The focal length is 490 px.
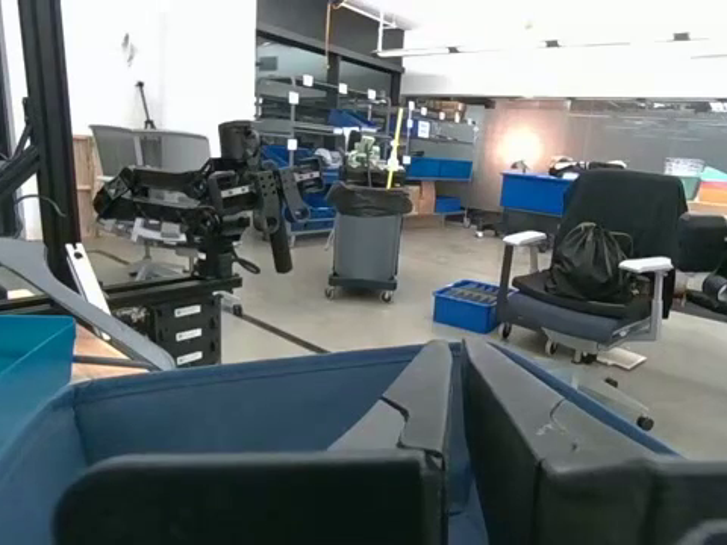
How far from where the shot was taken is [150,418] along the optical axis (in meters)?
0.30

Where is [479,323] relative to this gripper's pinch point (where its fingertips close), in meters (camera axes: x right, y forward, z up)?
(0.711, 2.918, -0.299)

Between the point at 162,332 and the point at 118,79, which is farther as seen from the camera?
the point at 118,79

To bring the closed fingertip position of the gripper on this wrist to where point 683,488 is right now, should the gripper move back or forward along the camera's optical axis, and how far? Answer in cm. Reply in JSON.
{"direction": "back", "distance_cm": 7.5}

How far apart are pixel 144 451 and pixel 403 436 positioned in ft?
0.93

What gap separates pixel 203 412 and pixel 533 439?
28.8 centimetres

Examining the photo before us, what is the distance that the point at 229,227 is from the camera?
0.89 m

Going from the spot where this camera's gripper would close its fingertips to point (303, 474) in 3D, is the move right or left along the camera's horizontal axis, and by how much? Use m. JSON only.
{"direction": "left", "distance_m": 0.026}

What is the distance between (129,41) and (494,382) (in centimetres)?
542.8

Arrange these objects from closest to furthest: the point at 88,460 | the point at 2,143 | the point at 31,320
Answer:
the point at 88,460, the point at 31,320, the point at 2,143

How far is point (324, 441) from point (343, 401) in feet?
0.10

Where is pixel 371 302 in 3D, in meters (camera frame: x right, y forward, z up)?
(0.073, 3.644, -0.219)

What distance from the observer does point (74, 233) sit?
0.72 metres

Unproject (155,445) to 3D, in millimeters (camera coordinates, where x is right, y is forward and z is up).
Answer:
(-122, 303, -103)

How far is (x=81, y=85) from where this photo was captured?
4543mm

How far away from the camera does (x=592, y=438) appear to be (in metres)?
0.06

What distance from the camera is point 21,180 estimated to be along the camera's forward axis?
0.67 metres

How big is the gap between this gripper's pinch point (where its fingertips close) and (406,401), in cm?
3.7

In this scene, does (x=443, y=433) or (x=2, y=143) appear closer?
(x=443, y=433)

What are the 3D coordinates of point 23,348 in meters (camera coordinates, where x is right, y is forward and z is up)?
(-0.362, 0.562, -0.082)

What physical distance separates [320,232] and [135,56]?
236.9cm

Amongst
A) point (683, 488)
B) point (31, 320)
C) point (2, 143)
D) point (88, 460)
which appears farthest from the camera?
point (2, 143)

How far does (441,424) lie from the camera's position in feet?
0.22

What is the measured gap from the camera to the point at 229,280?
0.93m

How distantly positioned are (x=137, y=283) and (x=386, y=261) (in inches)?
107.97

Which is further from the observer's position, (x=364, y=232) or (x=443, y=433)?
(x=364, y=232)

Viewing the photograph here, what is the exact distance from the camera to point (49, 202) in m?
0.69
